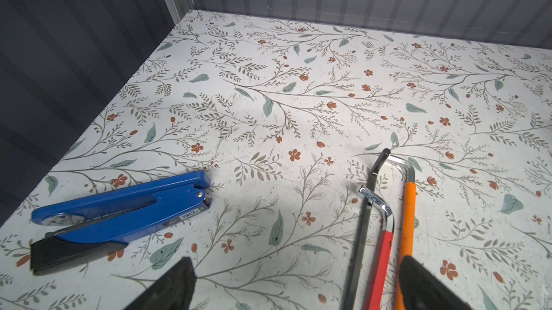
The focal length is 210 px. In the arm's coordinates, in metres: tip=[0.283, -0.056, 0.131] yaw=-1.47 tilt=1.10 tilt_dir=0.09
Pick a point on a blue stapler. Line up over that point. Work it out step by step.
Blue stapler: at (111, 218)
Where the gripper would land: (290, 292)
Offset right in the image: about -0.172 m
Offset up in the image: about 0.055 m
Image right, in the arm's axes = (cos(yaw), sin(yaw)) = (cos(-1.47), sin(-1.47)) = (0.101, -0.995)
Image up, in the arm's axes = (-sin(yaw), cos(yaw)) = (0.995, 0.101)
Move = offset right * image right + offset up * image up = -0.172 * (0.101, -0.995) + 0.055 * (0.995, 0.101) = (0.037, 0.177) m
Target = tip + move = (0.283, -0.056) + (0.037, 0.177) = (0.320, 0.121) m
Length of the move = sqrt(0.037^2 + 0.177^2) = 0.181 m
Lined up to begin with (within 0.02 m)? 0.181 >= 0.02, so no
